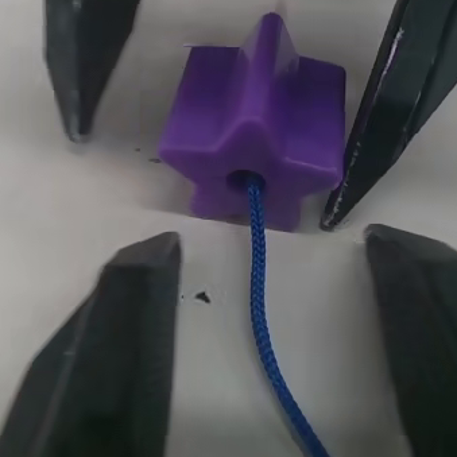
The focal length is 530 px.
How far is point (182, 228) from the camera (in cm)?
10.8
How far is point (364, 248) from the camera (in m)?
0.105
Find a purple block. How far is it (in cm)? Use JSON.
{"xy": [258, 107], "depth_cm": 8.6}
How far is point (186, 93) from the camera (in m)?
0.099
